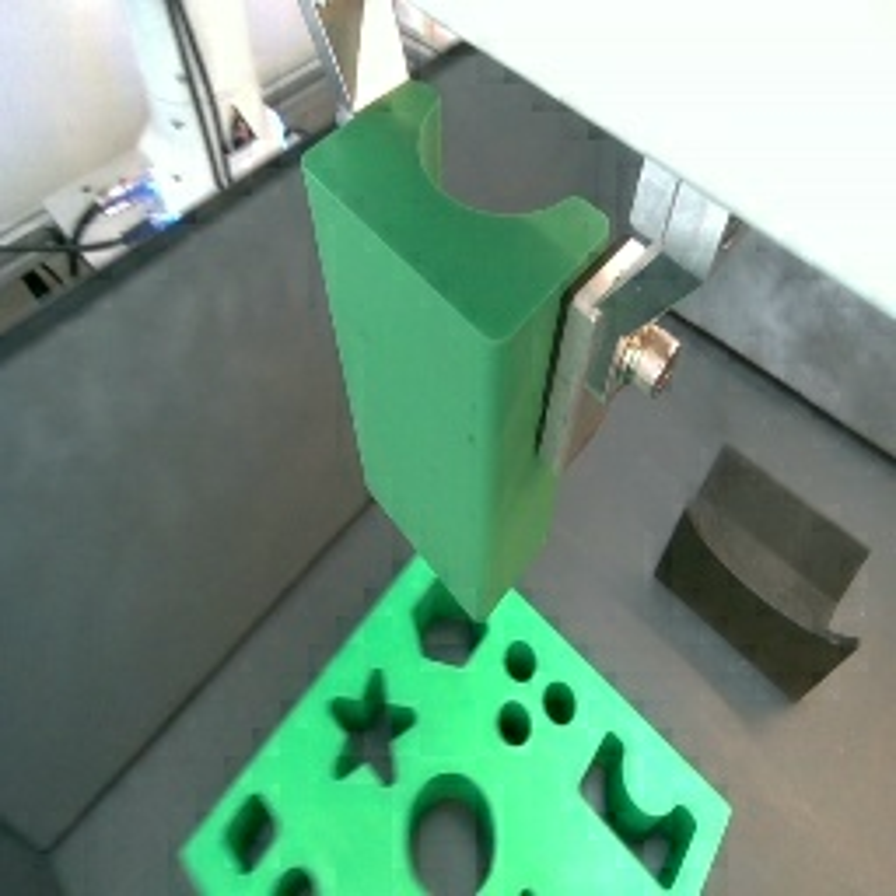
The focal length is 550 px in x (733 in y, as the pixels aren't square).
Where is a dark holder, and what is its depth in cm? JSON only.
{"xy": [764, 568], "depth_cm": 44.4}
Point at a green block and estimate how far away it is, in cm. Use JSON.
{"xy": [516, 726], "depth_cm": 37.0}
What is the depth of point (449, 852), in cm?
35.3
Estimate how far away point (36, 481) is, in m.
0.346
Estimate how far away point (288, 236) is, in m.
0.437
